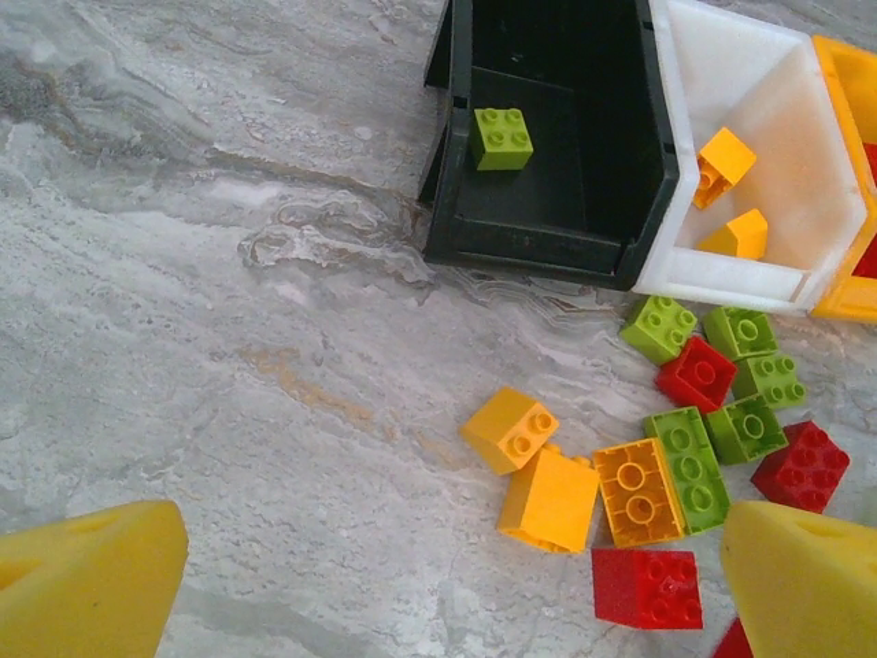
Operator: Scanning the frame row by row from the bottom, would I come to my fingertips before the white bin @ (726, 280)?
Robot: Yes.
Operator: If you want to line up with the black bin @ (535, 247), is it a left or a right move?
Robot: Right.
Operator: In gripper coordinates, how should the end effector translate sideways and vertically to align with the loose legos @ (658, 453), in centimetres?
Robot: 10.1 cm to the right, 9.6 cm down.
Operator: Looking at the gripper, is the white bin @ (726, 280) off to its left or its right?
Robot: Right.
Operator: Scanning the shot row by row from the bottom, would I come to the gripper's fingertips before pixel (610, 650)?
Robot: No.
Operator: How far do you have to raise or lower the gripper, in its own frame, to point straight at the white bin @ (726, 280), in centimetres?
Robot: 3.5 cm down.
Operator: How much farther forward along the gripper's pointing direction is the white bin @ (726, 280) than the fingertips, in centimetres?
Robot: Approx. 22.4 cm.
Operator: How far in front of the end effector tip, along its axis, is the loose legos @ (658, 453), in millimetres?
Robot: Approx. 143 mm.
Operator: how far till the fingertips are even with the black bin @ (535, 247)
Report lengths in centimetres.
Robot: Approx. 20.5 cm.
